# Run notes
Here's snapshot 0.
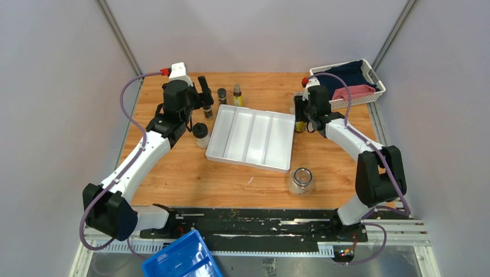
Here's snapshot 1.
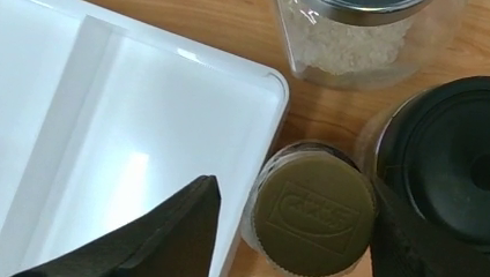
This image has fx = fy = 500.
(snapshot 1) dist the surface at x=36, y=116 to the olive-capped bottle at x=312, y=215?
20.9 centimeters.

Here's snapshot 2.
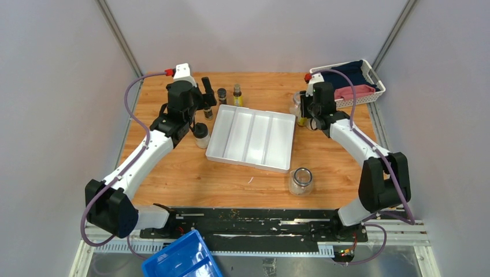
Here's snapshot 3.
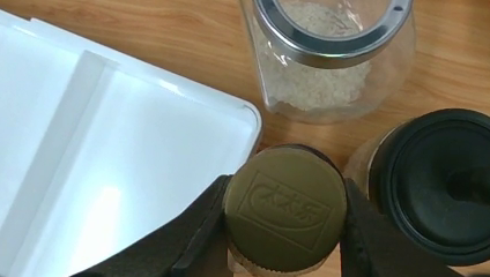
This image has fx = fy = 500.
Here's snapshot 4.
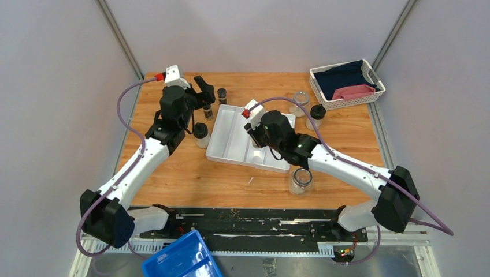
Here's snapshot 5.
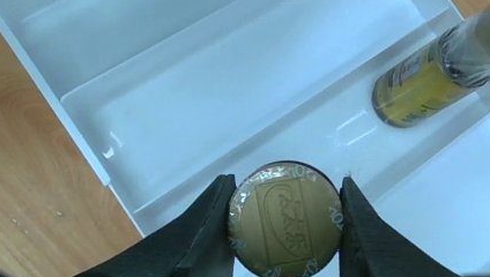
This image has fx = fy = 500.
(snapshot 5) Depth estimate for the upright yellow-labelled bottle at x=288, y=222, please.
11.9 centimeters.

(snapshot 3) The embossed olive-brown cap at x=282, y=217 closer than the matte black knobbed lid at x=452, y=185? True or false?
True.

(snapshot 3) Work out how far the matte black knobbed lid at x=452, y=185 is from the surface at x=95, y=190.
20.4 centimeters.

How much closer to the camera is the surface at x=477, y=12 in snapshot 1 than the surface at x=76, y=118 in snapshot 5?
7.0 centimeters.

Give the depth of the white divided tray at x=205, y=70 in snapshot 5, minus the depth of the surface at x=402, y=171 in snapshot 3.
16.7 centimeters.

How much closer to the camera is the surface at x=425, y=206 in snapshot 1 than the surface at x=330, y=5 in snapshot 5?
21.9 centimeters.

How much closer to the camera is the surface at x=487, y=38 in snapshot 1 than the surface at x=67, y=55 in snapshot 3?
5.6 centimeters.

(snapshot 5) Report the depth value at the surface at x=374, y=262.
8.2 centimeters.

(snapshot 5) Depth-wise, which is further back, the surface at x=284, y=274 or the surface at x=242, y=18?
The surface at x=242, y=18.

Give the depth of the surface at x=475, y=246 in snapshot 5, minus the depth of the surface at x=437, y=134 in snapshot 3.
16.5 centimeters.

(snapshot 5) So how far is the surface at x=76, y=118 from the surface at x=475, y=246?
29.1 centimeters.

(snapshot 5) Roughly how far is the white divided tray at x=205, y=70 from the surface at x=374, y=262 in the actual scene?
28.4 centimeters.

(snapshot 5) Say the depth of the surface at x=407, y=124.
34.5 centimeters.

